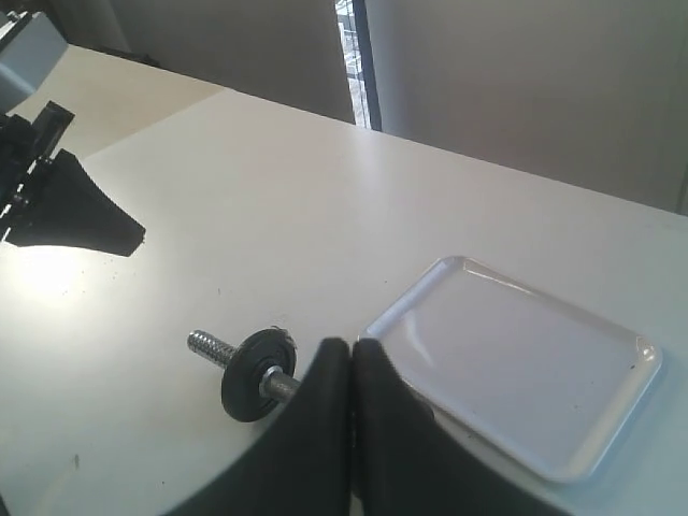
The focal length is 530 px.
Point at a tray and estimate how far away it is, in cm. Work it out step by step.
Position in the image: (517, 367)
Endpoints: (410, 289), (622, 426)
Size in the image = √((622 − 410)² + (426 − 289)²) = 252 px
Actual size ≈ 25.9 cm
Distance from the camera = focal length × actual size ÷ size in the image = 530 × 25.9 ÷ 252 = 54.5 cm
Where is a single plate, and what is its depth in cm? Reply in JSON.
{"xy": [255, 375], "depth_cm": 51.1}
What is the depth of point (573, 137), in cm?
115.3
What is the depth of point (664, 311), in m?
0.570
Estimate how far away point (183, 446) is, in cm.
53.2
